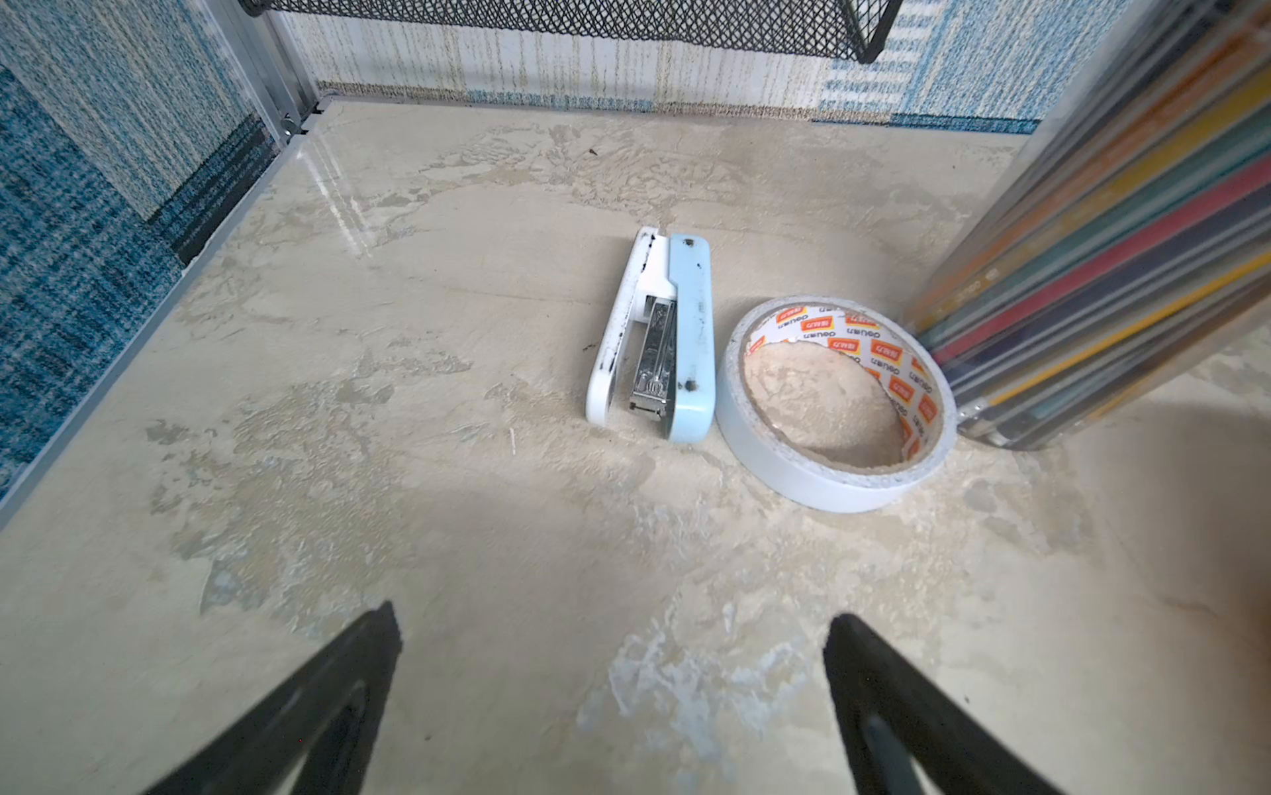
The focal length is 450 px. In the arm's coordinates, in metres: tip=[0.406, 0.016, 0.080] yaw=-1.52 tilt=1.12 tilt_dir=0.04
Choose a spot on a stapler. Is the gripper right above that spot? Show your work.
Stapler: at (664, 288)
Spot straight below the gripper: (613, 674)
Offset right in the picture ≈ 0.023 m
Offset up in the picture ≈ 0.137 m
Picture right, in the arm's axes = (cos(yaw), sin(yaw)) = (cos(-1.52), sin(-1.52)) = (0.051, -0.999)
Picture up, in the arm's axes = (-sin(yaw), cos(yaw)) = (0.999, 0.051)
Move = offset right × picture right + offset up × picture up = 0.023 × (0.051, -0.999) + 0.137 × (0.999, 0.051) = (0.138, -0.016) m
Target = tip + move = (0.406, 0.016) + (0.138, -0.016) = (0.544, 0.000) m
Length of the move = √(0.138² + (-0.016)²) = 0.139 m
Lined up (within 0.02 m)? 0.139 ≥ 0.02, so no
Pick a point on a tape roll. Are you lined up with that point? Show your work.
Tape roll: at (836, 324)
Spot straight below the gripper: (613, 674)
Offset right in the picture ≈ 0.105 m
Offset up in the picture ≈ 0.130 m
Picture right, in the arm's axes = (cos(yaw), sin(yaw)) = (cos(-1.52), sin(-1.52)) = (0.051, -0.999)
Picture up, in the arm's axes = (-sin(yaw), cos(yaw)) = (0.999, 0.051)
Move = offset right × picture right + offset up × picture up = 0.105 × (0.051, -0.999) + 0.130 × (0.999, 0.051) = (0.135, -0.098) m
Target = tip + move = (0.406, 0.016) + (0.135, -0.098) = (0.541, -0.082) m
Length of the move = √(0.135² + (-0.098)²) = 0.167 m
Lined up (within 0.02 m)? 0.167 ≥ 0.02, so no
